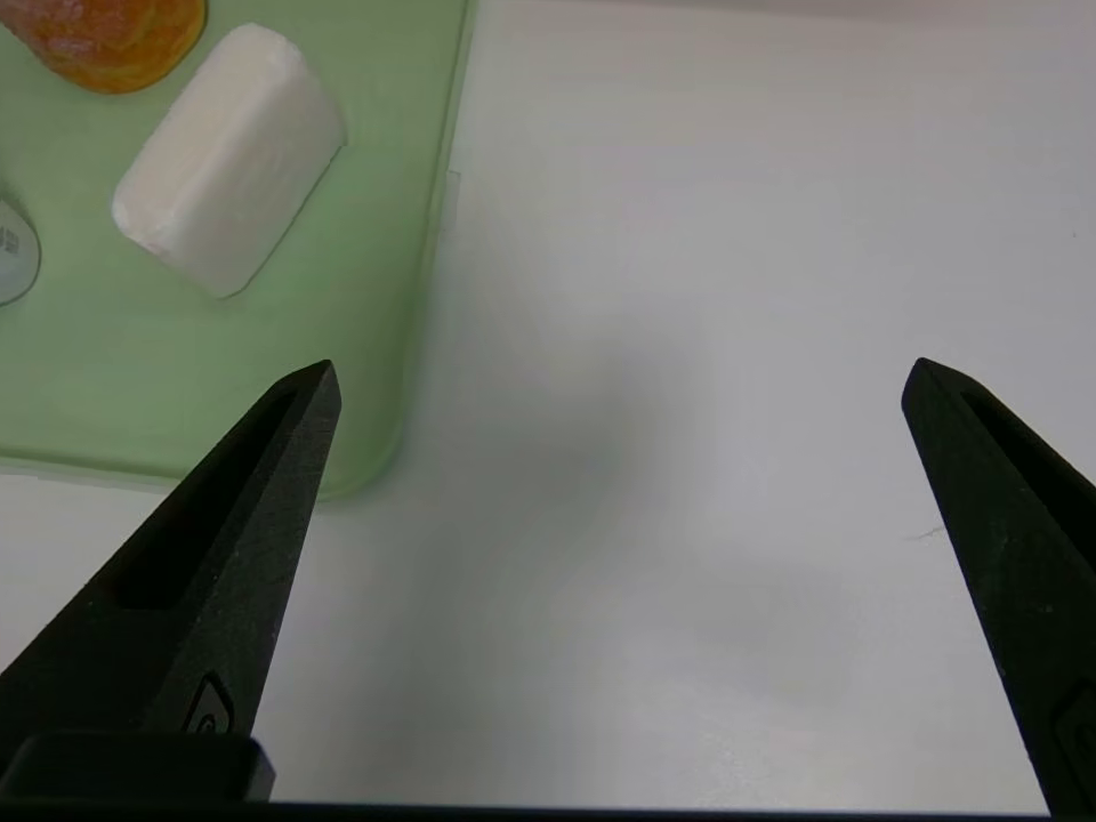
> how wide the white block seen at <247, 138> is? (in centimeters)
Somewhere near 5.7 centimeters.
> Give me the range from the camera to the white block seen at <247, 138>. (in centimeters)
Looks like 24.5 centimeters.
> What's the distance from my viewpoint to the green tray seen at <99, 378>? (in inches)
Looks like 11.4 inches.
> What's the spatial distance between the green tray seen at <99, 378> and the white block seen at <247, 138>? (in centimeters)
About 11.7 centimeters.
